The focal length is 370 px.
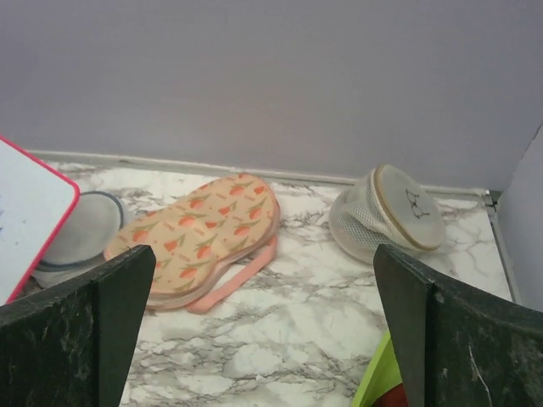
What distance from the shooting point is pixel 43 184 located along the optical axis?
1.854ft

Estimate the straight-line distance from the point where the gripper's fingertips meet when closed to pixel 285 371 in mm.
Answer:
421

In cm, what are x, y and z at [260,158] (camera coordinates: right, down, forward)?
(-2.3, -9.7, 79.2)

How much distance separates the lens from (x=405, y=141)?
2.285ft

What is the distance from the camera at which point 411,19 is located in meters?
0.539

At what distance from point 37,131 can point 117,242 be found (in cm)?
44.7

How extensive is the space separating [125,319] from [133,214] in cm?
64.5

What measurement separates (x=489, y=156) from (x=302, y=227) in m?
0.381

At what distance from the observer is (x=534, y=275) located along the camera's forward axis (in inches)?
23.44

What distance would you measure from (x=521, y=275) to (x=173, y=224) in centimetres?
62.0

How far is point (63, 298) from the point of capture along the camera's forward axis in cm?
8.9

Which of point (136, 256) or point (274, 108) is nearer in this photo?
point (136, 256)

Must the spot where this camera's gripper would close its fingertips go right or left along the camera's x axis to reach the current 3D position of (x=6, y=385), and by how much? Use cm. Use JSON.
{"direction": "left", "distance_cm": 4.6}

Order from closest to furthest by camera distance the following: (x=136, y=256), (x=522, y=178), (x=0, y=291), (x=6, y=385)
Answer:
(x=6, y=385), (x=136, y=256), (x=0, y=291), (x=522, y=178)

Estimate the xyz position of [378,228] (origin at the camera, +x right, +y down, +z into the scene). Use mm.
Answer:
(164, 38, 560)

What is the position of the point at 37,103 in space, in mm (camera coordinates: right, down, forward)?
(-501, -214, 792)

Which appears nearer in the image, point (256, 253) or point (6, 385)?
point (6, 385)

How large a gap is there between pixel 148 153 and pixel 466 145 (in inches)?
26.19

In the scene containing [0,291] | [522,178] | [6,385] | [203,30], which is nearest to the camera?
[6,385]

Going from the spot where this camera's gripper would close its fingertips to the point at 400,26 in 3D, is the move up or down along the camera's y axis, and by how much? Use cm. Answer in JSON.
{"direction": "up", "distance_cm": 28.6}

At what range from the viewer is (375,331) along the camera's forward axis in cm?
54.6

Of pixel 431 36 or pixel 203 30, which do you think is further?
pixel 203 30

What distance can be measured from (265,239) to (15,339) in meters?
0.575

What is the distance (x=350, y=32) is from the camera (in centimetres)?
56.8

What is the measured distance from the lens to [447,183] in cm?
75.1

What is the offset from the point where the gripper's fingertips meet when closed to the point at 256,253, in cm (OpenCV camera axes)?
(-2.2, 6.7, 49.5)

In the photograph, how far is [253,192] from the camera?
71.1cm
